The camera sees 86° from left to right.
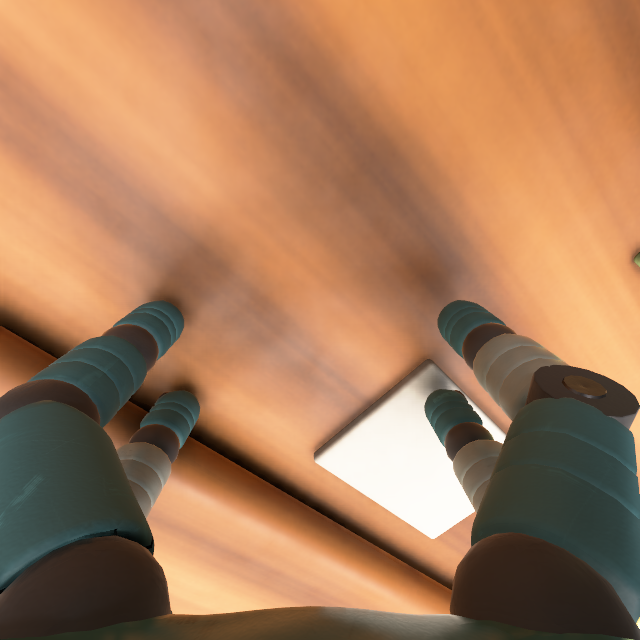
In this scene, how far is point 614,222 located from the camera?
12.8 cm

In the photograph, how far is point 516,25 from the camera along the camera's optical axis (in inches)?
3.89

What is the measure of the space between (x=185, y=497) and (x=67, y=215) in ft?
0.349

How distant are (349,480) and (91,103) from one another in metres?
0.170

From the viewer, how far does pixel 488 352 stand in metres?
0.089

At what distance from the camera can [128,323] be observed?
0.327 ft

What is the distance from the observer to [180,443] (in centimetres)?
11.9

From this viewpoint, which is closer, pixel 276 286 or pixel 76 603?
pixel 76 603

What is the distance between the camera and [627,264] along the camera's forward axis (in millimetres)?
136

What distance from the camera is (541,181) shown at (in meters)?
0.119

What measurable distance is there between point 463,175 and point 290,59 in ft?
0.212

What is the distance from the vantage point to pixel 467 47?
100 mm

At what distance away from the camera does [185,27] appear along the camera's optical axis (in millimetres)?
91

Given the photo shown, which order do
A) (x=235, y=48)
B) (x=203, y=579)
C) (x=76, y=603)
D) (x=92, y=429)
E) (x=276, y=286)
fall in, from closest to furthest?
(x=76, y=603)
(x=92, y=429)
(x=235, y=48)
(x=276, y=286)
(x=203, y=579)

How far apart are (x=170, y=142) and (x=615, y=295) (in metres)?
0.178

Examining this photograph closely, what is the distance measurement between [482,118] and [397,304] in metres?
0.066

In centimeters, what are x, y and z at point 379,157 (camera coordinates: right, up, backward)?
(1.9, 5.2, -10.9)

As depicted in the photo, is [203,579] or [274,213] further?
[203,579]

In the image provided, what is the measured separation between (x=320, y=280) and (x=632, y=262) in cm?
12.6

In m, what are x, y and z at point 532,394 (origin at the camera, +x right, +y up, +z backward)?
(0.045, -0.016, -0.072)

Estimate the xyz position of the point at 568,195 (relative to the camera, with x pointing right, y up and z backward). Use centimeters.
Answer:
(8.9, 4.5, -12.2)

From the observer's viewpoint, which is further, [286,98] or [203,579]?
[203,579]

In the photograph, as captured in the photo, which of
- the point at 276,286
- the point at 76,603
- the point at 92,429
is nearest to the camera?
the point at 76,603
